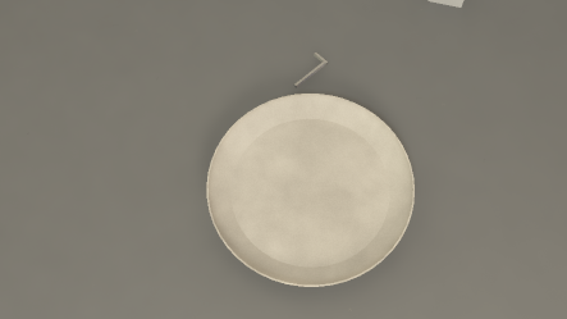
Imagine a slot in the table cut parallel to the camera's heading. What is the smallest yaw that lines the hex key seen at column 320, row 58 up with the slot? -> Approximately 51°
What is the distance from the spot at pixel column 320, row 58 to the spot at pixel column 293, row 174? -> Approximately 10.2 centimeters
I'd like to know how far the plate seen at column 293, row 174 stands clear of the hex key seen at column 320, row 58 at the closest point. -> Approximately 1.9 centimeters
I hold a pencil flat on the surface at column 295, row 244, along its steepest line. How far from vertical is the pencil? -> Approximately 90°
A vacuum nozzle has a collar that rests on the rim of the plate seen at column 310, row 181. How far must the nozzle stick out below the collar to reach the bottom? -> Approximately 1.1 centimeters
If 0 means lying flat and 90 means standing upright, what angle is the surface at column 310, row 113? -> Approximately 25°
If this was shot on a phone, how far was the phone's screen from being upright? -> Approximately 65°
